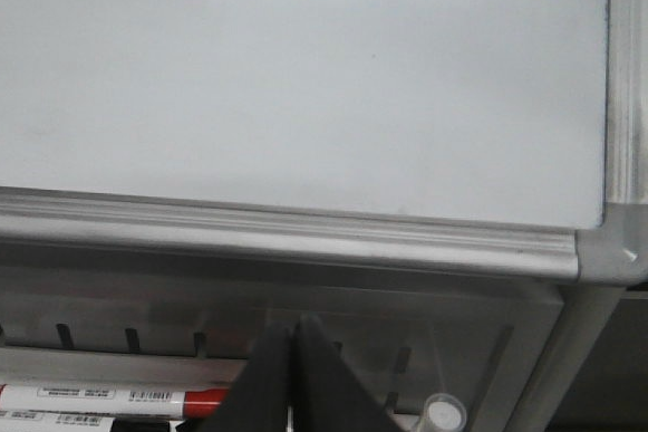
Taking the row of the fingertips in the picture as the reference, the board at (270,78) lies above it.
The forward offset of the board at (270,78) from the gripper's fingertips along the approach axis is 0.12 m.
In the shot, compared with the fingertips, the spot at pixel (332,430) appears lower.
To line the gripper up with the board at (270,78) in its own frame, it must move 0.04 m up.
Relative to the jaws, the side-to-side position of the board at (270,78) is 0.01 m left.
